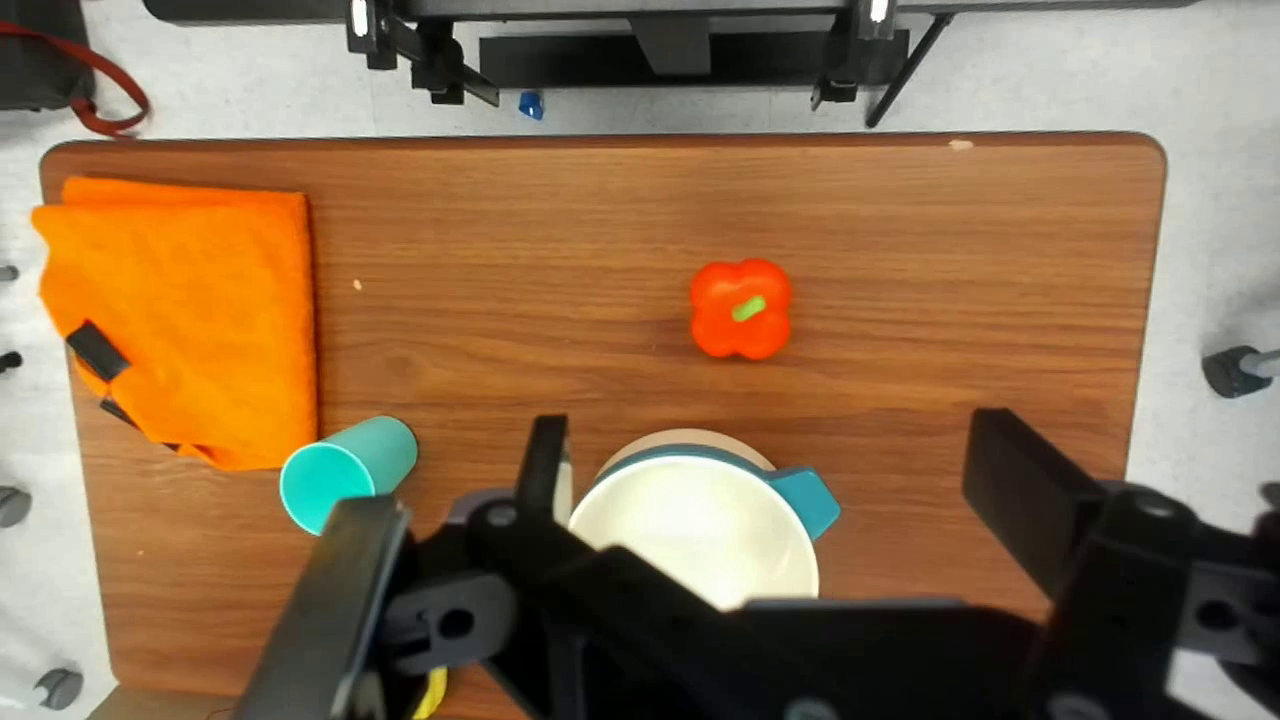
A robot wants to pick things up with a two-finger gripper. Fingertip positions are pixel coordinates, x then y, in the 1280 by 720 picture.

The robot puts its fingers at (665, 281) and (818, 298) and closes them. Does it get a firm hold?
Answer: Yes

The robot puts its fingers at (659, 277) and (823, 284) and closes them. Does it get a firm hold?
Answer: Yes

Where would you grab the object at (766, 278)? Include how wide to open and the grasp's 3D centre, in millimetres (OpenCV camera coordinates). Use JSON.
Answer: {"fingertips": [[673, 308], [808, 304]], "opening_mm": 66, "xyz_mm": [48, -27, 358]}

